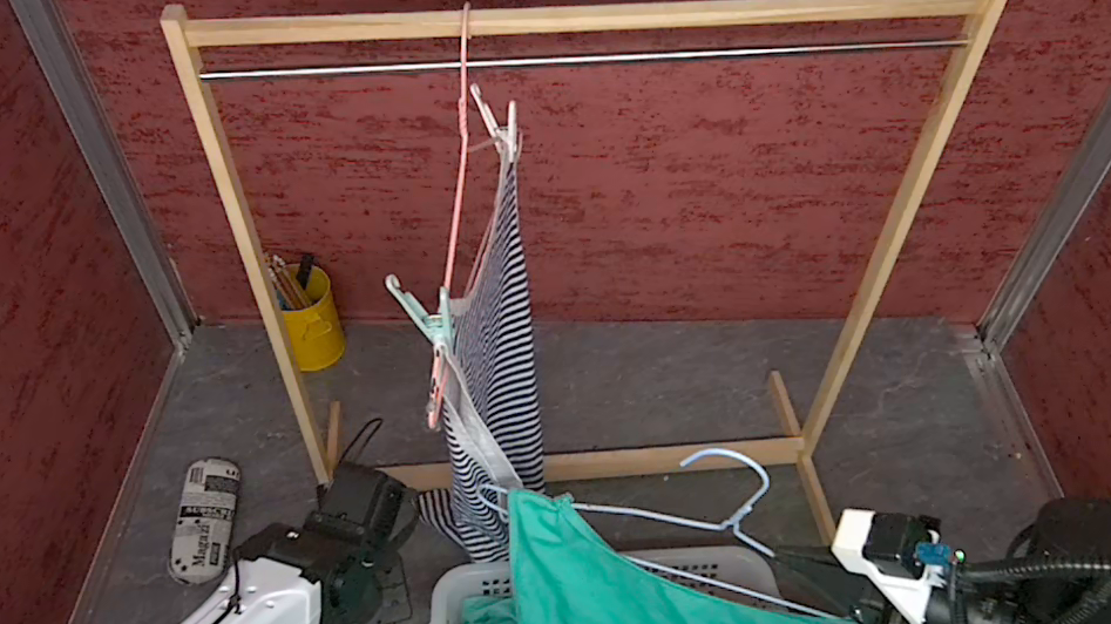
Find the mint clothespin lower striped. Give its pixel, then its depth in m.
(439, 327), 0.607 m
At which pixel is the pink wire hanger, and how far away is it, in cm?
(434, 394), 59.2 cm
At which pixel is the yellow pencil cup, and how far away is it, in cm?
(317, 344), 113.3 cm
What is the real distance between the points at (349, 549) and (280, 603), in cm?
7.6
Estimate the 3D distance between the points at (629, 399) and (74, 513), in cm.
69.9
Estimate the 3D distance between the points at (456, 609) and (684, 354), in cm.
52.7
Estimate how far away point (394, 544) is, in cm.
75.5
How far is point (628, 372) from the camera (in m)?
1.19
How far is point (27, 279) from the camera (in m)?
0.91
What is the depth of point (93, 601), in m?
1.01
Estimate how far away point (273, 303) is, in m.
0.79
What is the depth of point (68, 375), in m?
0.98
